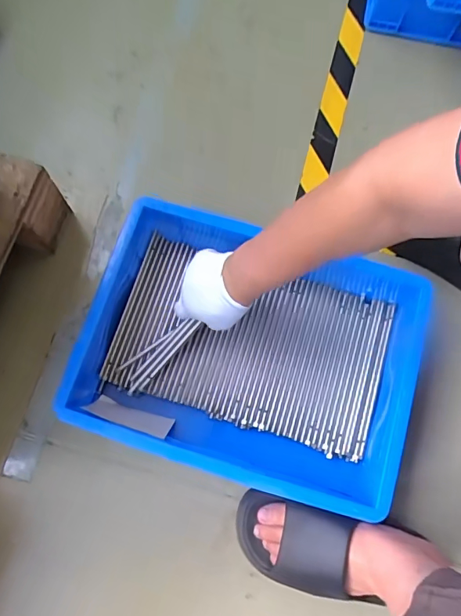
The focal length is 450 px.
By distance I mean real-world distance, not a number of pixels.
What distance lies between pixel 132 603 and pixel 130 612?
0.010 meters

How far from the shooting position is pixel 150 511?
60.6 centimetres

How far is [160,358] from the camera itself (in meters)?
0.613

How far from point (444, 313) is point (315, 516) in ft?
1.242

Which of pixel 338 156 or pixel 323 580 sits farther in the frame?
pixel 338 156

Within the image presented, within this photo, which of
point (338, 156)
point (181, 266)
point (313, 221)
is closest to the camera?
point (313, 221)

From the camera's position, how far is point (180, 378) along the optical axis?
2.026 ft

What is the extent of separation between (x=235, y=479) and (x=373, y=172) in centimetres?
36.2

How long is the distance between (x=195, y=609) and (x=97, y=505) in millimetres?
182

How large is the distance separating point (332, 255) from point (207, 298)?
0.175m

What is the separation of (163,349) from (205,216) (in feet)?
0.622

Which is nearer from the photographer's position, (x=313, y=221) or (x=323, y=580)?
(x=313, y=221)

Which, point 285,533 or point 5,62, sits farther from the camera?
point 5,62

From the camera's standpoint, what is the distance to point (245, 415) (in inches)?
24.40

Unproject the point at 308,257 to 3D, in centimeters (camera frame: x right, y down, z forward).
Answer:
(7.7, -5.0, 45.3)

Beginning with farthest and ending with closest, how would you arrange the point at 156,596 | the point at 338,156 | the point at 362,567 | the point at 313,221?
the point at 338,156, the point at 156,596, the point at 362,567, the point at 313,221

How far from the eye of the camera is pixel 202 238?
66.3cm

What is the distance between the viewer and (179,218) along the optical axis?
0.633m

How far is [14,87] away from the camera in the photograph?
0.933 meters

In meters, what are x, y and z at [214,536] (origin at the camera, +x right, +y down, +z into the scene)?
(-0.022, 0.306, 0.601)

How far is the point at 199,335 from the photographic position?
608 millimetres

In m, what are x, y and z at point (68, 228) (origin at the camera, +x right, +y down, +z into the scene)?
(-0.268, -0.131, 0.752)

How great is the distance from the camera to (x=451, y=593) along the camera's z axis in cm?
38.3
